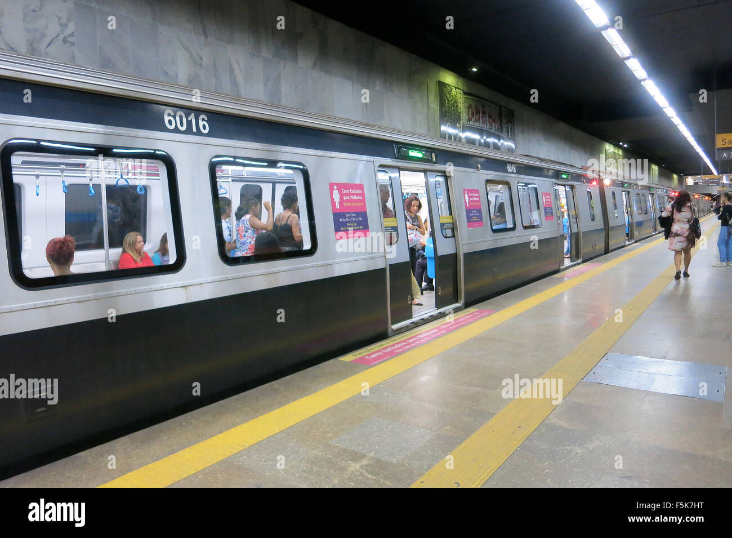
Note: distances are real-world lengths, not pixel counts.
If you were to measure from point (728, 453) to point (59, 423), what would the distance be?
4.02 metres

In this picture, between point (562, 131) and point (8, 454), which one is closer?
point (8, 454)

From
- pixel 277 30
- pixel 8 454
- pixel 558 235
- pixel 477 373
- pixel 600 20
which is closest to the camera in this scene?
pixel 8 454

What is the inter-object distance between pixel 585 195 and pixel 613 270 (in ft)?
9.60

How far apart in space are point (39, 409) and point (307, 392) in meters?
1.91

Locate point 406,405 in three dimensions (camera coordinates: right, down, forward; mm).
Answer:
(311, 1058, 3846)

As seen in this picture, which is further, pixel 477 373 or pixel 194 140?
pixel 477 373

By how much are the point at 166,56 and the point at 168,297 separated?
3.76m

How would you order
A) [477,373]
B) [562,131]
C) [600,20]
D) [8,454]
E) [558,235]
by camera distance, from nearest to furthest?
[8,454] → [477,373] → [600,20] → [558,235] → [562,131]

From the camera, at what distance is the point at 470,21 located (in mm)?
9125

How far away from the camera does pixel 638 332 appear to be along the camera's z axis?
580cm

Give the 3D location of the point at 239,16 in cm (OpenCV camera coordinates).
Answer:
(-172, -343, 676)

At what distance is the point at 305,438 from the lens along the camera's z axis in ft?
10.9

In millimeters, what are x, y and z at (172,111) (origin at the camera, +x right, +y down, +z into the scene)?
(-1419, -1154, 3641)

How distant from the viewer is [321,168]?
495 centimetres

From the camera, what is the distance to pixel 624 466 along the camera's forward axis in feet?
9.41

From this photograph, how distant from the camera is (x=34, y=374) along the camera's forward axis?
286 centimetres

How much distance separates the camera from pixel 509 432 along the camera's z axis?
3.34 m

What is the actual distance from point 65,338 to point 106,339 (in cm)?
25

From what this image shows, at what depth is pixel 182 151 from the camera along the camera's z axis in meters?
3.67

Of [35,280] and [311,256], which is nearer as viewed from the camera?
[35,280]

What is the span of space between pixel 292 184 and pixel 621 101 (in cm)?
1561

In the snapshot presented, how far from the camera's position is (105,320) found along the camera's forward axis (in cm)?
318
